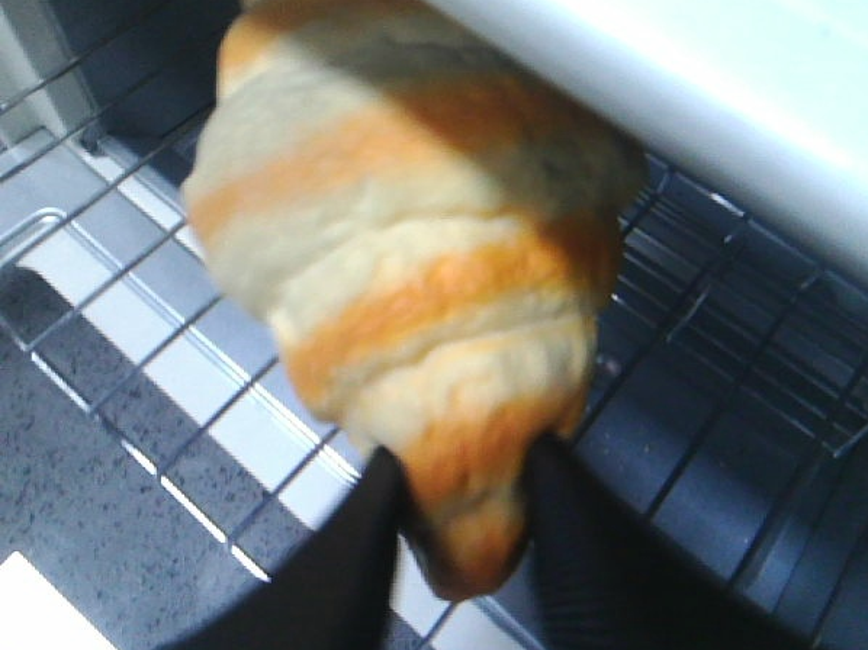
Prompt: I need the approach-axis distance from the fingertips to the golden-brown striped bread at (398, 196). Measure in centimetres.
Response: 1.4 cm.

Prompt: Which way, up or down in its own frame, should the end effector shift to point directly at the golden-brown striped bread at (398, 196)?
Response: Up.

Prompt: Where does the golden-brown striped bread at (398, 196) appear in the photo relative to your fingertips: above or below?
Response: Above.

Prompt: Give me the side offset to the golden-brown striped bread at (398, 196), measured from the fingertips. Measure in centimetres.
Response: 1.2 cm left.

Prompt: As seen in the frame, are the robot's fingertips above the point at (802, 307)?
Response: No.

